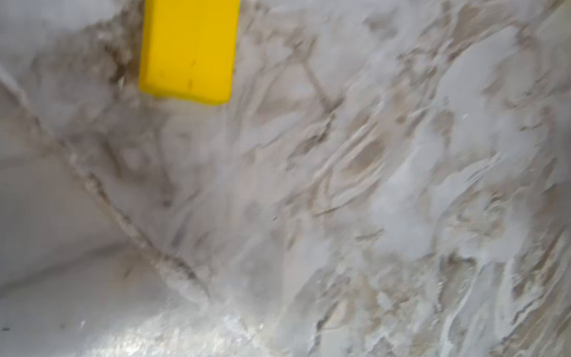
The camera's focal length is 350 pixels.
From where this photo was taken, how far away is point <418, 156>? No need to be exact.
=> 21 cm
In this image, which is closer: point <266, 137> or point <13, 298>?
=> point <13, 298>
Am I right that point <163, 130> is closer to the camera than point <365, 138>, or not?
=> yes
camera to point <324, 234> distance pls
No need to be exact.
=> 18 cm
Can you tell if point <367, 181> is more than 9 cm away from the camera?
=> yes
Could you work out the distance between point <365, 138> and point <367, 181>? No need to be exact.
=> 2 cm
